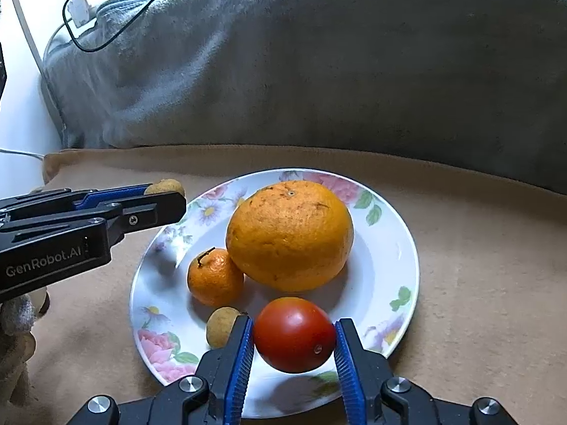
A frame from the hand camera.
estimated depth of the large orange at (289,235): 155 millimetres
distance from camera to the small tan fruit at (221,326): 164 millimetres
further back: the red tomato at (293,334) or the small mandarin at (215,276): the small mandarin
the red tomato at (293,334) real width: 32 millimetres
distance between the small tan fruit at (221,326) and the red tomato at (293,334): 70 millimetres
